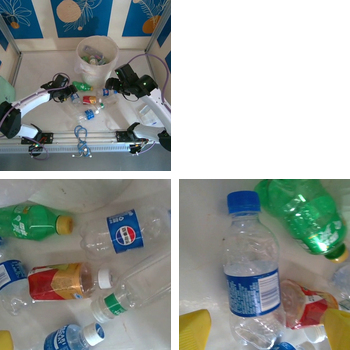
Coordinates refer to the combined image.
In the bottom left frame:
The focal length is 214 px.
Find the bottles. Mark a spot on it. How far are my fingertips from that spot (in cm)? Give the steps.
Where the fingertips would meet: pixel (99, 342), depth ≈ 9.4 cm
Bottles: pixel (54, 281), depth ≈ 32.3 cm
Forward = object depth - fingertip depth = 32.3 - 9.4 = 22.9 cm
Right of the fingertips ≈ -6.5 cm
Down from the fingertips ≈ -1.0 cm
Distance = √(forward² + right² + down²) = √(22.9² + (-6.5)² + (-1.0)²) = 23.8 cm
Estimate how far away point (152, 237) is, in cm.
29.3
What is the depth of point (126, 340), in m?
0.347
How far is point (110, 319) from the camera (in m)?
0.324
